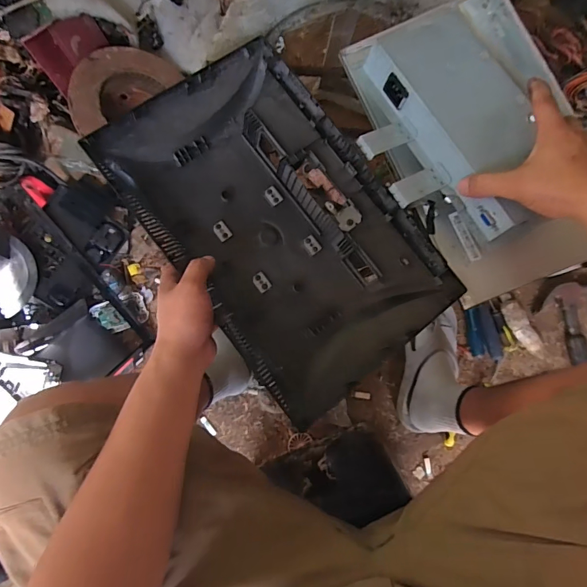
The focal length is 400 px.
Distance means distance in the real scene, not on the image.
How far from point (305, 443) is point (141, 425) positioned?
0.528 metres

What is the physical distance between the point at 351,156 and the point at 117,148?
0.258 m

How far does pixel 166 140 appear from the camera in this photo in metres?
0.454

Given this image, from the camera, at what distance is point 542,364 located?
2.646 ft

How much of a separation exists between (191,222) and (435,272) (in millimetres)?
282

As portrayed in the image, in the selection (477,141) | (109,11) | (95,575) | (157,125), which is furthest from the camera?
(109,11)

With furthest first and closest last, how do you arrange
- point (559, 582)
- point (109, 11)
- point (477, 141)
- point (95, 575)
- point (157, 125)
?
point (109, 11), point (157, 125), point (477, 141), point (559, 582), point (95, 575)

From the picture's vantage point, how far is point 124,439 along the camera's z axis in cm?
30.9

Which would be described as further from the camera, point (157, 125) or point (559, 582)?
point (157, 125)

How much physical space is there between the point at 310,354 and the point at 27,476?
27.2 cm

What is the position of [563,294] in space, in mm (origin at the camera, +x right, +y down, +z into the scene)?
(542, 2, 802)

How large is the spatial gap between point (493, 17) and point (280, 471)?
76.0 cm

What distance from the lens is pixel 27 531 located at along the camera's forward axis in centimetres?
31.1

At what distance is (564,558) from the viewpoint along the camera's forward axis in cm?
32.3

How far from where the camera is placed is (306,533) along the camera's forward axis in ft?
1.253

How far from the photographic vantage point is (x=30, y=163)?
0.728 metres

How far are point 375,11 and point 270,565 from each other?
2.144 ft

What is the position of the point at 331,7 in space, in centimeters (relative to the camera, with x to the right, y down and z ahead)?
(5.0, -37.8, 52.7)

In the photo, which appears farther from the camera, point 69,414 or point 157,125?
point 157,125

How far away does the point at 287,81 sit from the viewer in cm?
47.0

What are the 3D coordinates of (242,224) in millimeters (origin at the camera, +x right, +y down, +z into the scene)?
(-60, -80, 468)

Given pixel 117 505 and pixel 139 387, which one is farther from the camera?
pixel 139 387

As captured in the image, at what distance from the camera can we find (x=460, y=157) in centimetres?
40.6
